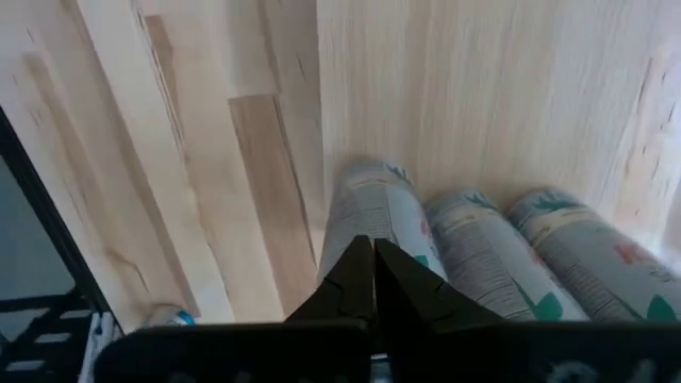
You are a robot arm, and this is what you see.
Q: How far from the camera would you say point [70, 104] is?
A: I'd say 10.7 inches.
Q: Estimate the true distance between point [213, 81] and point [651, 303].
A: The distance is about 11.3 inches.
Q: What's the spatial distance between point [501, 79] and point [534, 177]?
A: Somewhere around 2.9 inches.
Q: Compare point [540, 157] with point [651, 303]: which one is closer to the camera?
A: That would be point [651, 303].
Q: Work out how far point [534, 177] is from the camera's viewpoint.
A: Somewhere near 9.3 inches.
Q: Point [70, 104] to point [540, 157], how far?
A: Around 14.0 inches.
Q: I need to know which is nearer the camera, point [213, 81] or point [501, 79].
A: Point [501, 79], by the look of it.
